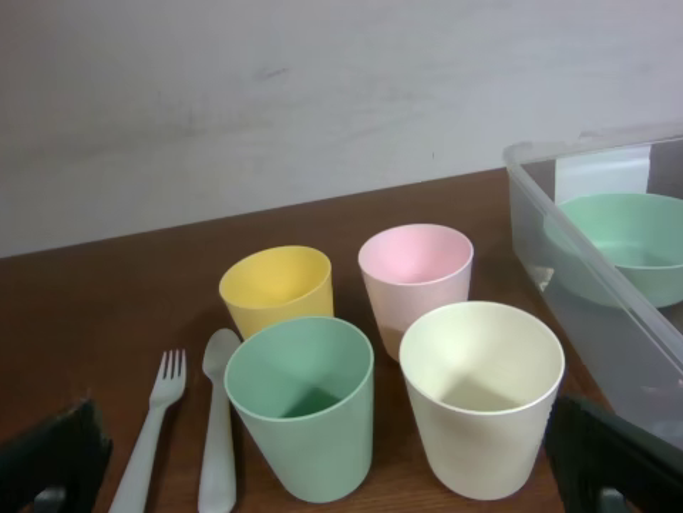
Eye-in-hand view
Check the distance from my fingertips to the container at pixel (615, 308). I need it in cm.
22.4
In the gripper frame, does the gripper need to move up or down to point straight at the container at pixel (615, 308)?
down
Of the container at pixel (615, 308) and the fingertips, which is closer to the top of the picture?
the container at pixel (615, 308)
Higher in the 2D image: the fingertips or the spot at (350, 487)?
the fingertips
